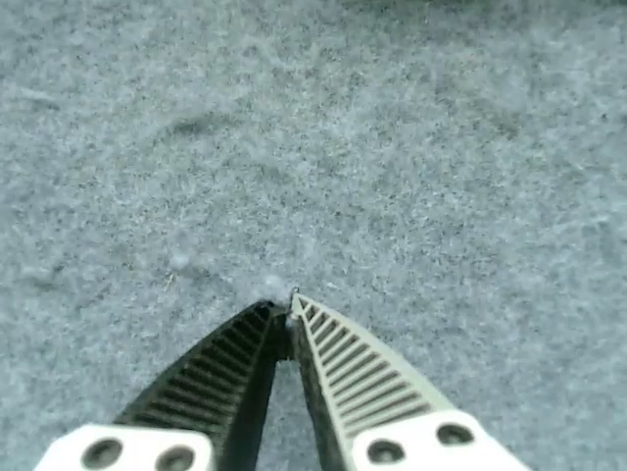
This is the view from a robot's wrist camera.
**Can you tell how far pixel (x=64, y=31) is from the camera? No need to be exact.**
Around 0.16 m.

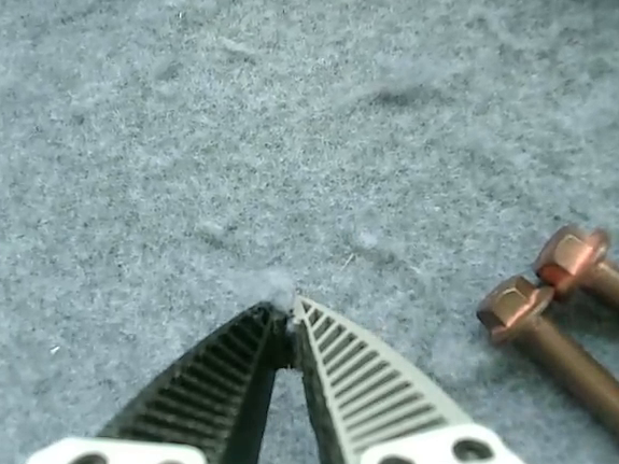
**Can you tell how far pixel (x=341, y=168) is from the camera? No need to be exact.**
Around 0.15 m.

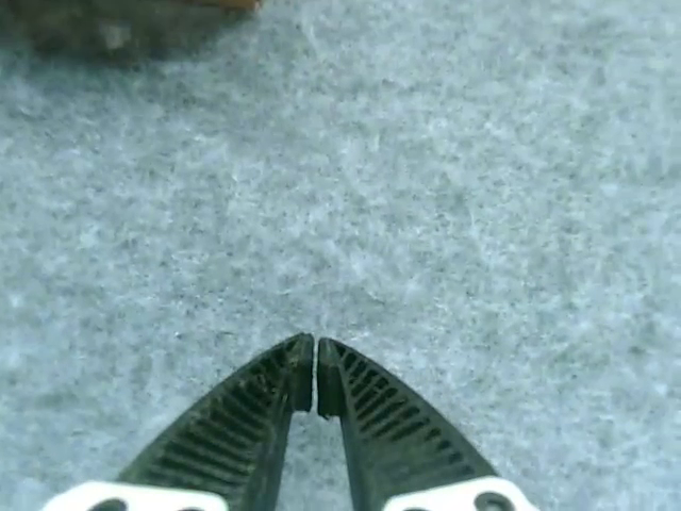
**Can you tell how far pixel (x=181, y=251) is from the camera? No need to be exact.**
Around 0.14 m.

